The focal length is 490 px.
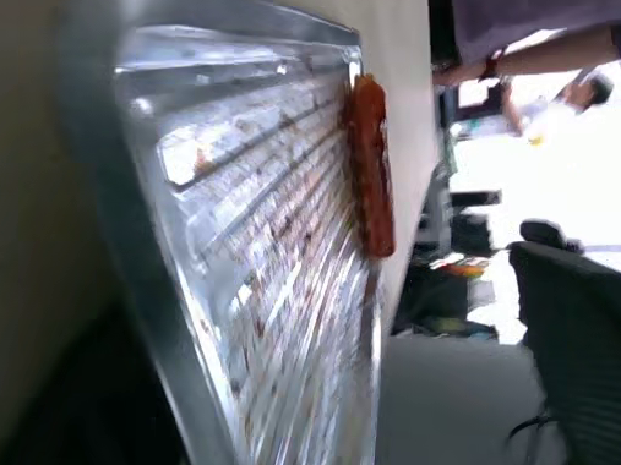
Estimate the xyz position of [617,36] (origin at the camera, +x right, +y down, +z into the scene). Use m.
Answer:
(0.603, -0.386, 0.904)

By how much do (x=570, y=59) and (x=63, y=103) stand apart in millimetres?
1097

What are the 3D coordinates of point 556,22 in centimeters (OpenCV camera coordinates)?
(46.4, -39.7, 87.5)

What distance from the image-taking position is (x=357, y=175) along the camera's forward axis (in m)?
0.22

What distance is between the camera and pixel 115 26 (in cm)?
6.4

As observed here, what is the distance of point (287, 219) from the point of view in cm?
12.8

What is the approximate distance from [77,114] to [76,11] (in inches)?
0.51

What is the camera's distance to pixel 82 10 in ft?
0.20

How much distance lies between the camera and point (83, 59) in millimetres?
60

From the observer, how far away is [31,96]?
0.08 m

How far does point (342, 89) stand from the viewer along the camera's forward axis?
0.642 ft

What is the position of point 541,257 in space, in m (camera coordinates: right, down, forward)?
(0.043, 0.005, 0.088)

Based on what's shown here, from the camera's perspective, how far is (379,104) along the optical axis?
20.3cm

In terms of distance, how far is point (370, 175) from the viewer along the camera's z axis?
230mm
